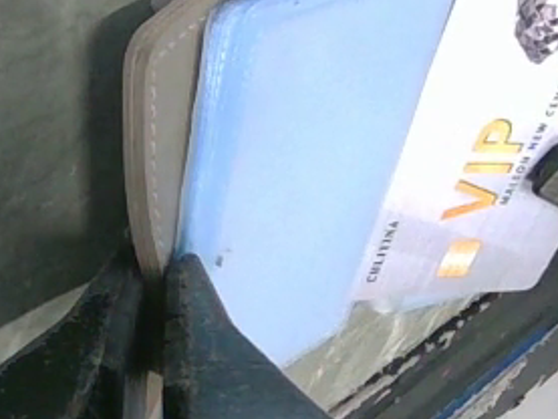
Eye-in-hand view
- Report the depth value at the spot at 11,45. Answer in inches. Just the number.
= 4.4
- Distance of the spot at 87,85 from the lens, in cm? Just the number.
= 12.5
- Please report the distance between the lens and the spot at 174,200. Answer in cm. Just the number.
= 13.9
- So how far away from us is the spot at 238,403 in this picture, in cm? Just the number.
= 8.4
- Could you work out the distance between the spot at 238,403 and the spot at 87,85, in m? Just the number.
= 0.060
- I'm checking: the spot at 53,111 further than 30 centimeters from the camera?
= no
